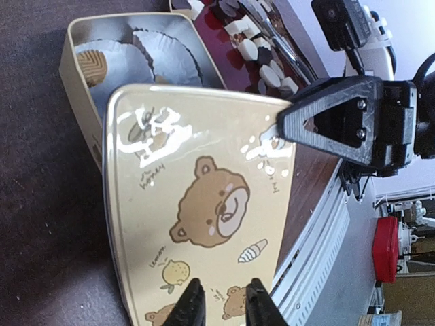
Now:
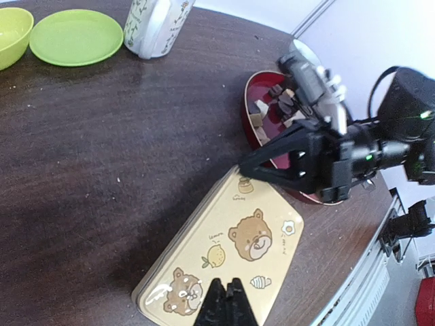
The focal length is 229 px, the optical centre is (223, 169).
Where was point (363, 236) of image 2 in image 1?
[323, 172]
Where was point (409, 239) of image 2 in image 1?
[367, 177]
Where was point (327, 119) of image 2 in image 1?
moved
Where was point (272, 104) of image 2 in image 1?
[211, 6]
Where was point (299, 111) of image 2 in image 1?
[247, 17]
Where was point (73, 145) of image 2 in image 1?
out of view
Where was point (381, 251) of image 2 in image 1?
[341, 189]
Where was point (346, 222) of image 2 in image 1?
[304, 154]
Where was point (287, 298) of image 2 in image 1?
hidden
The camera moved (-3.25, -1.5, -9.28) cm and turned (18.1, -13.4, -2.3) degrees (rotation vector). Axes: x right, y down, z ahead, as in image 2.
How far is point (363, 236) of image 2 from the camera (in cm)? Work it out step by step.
In image 1: (323, 172)
Lens distortion: too large to triangulate
Depth ≈ 42.8 cm
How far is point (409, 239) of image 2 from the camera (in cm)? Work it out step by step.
In image 1: (367, 177)
Lens distortion: too large to triangulate
Depth ≈ 56.6 cm
